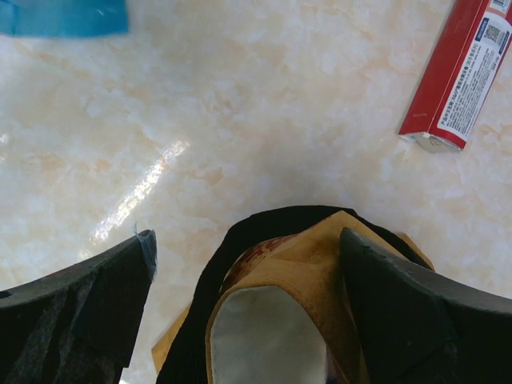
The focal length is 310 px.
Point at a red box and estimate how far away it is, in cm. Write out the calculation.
Position in the image: (474, 43)
Opposite edges: (430, 58), (490, 84)
Apparent size = sqrt((490 - 430)^2 + (84 - 58)^2) = 65 px
Actual size ≈ 6.4 cm
Depth = focal length * actual size / apparent size = 310 * 6.4 / 65 = 30.5 cm
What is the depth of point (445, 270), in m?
0.364
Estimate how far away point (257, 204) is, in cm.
33.3
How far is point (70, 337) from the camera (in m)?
0.077
